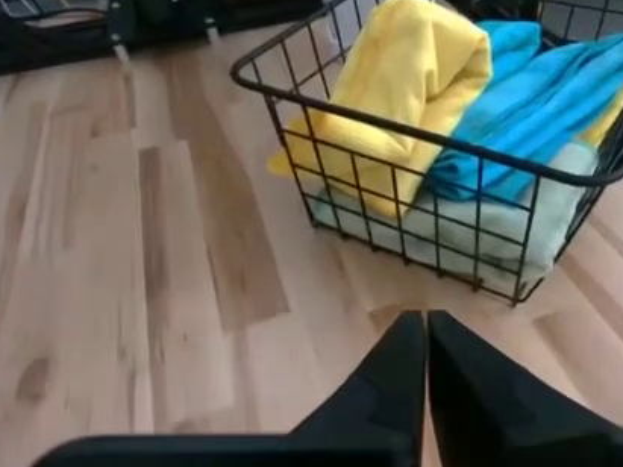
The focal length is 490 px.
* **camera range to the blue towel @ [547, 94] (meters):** 0.313
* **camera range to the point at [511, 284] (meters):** 0.302
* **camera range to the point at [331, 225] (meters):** 0.358
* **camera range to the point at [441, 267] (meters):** 0.320
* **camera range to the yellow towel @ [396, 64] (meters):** 0.289
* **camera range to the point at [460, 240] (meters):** 0.286
